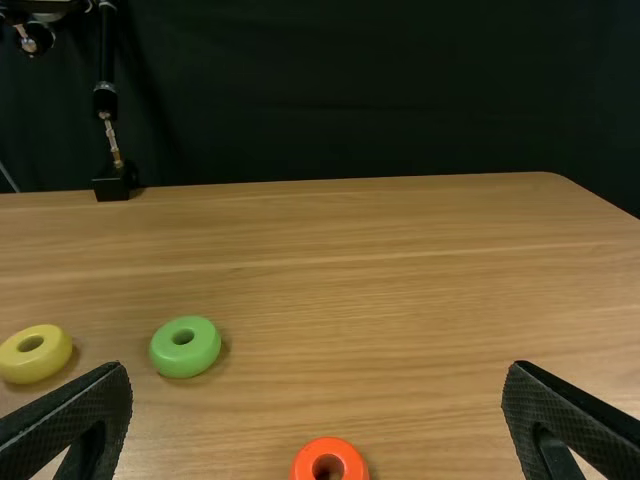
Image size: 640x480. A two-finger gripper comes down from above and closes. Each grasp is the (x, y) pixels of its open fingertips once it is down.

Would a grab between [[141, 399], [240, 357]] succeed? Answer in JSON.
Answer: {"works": false, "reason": "slips"}

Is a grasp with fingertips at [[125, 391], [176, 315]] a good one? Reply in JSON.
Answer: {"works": false, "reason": "slips"}

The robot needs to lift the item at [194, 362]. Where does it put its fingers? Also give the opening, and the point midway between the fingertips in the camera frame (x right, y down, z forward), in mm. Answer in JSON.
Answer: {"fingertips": [[138, 368], [233, 338]], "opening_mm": 73, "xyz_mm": [-98, 87, 302]}

